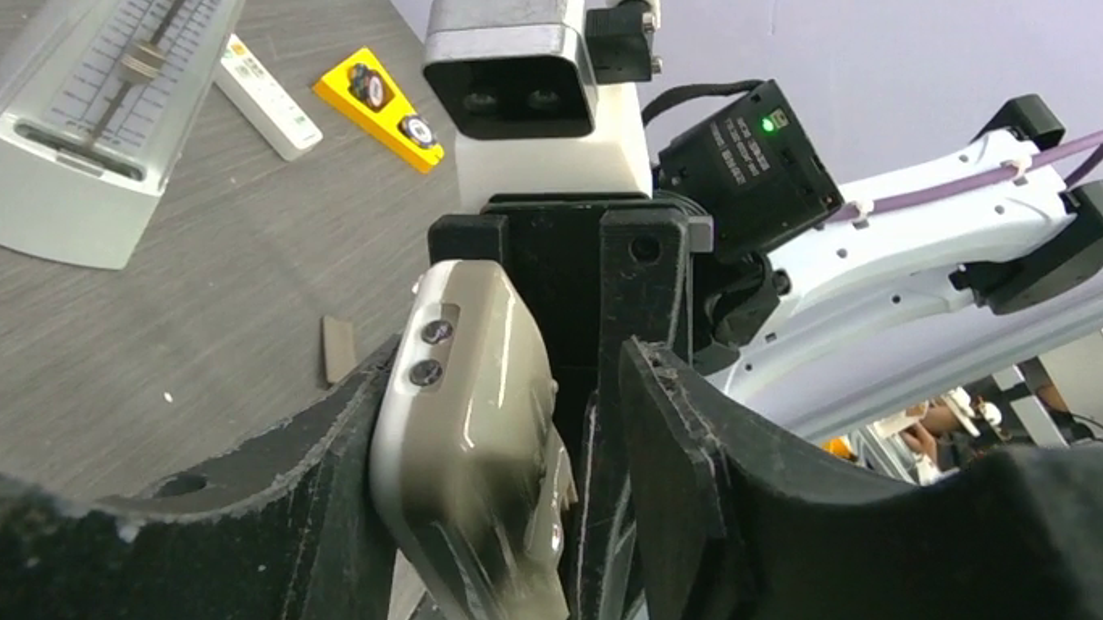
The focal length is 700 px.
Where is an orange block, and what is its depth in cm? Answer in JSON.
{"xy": [360, 91], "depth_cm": 63.2}
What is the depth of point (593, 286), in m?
0.205
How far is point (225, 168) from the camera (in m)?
0.490
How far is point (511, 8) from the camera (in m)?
0.178
